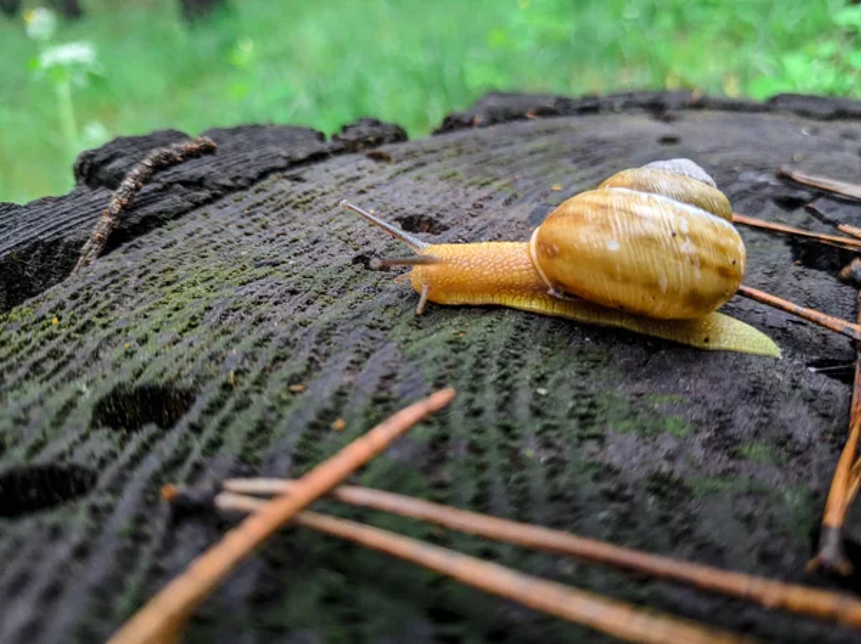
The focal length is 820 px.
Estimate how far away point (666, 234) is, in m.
0.074
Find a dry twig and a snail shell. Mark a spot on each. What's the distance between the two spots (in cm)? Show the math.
Dry twig: at (134, 188), depth ≈ 8.7 cm
Snail shell: at (645, 243), depth ≈ 7.4 cm
Difference across the image ≈ 5.1 cm
Depth difference = 8.7 − 7.4 = 1.3 cm
Distance = √(difference across the image² + depth difference²) = √(5.1² + 1.3²) = 5.3 cm
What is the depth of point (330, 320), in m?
0.073
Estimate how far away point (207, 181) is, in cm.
9.2
